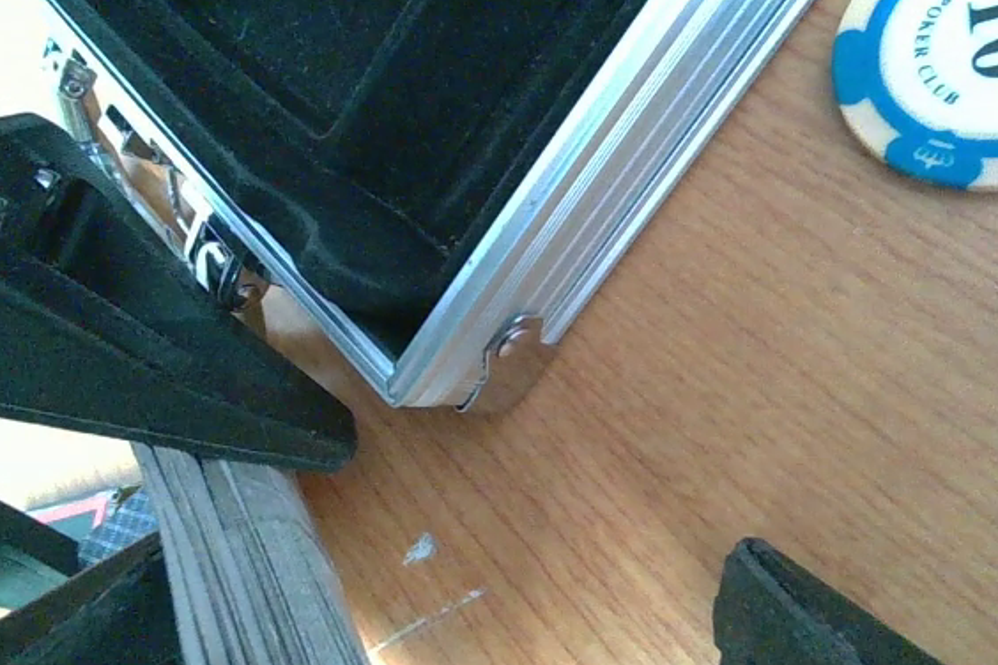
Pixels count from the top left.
1. Rotating the image by a full turn, which half holds the blue-and-white chip @ 933,36, right or left?
right
2. Which answer, left or right, is the true side of the gripper where the blue-and-white chip @ 933,36 sits in the camera view?
right
